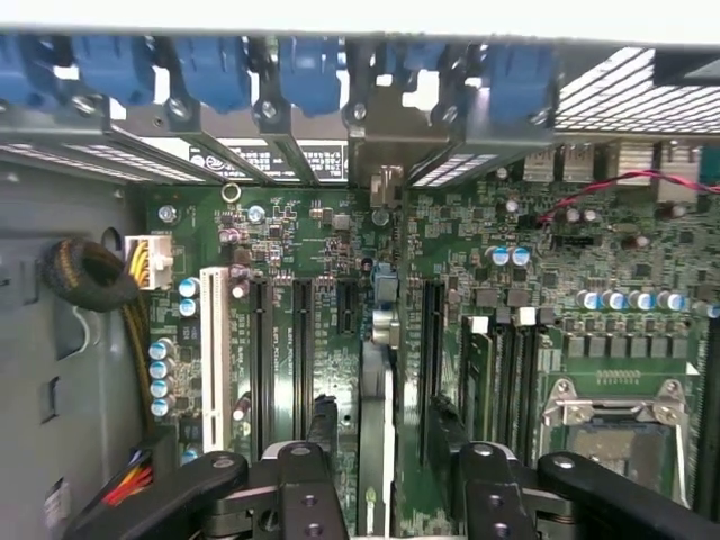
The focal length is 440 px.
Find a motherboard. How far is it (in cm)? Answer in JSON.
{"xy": [558, 329], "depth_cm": 21.7}
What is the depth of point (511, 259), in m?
0.210
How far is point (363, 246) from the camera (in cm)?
21.1
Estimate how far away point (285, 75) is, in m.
0.085
